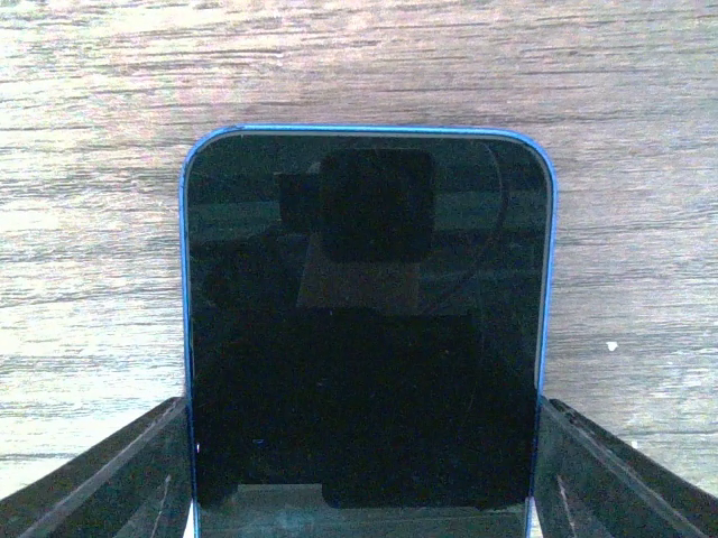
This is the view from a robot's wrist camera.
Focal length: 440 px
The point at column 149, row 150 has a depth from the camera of 88mm.
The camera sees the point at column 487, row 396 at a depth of 88mm.
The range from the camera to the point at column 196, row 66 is 86mm.
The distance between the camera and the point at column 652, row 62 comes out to 86mm.
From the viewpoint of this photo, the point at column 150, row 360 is 95mm away.
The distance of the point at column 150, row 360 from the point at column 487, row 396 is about 72mm.
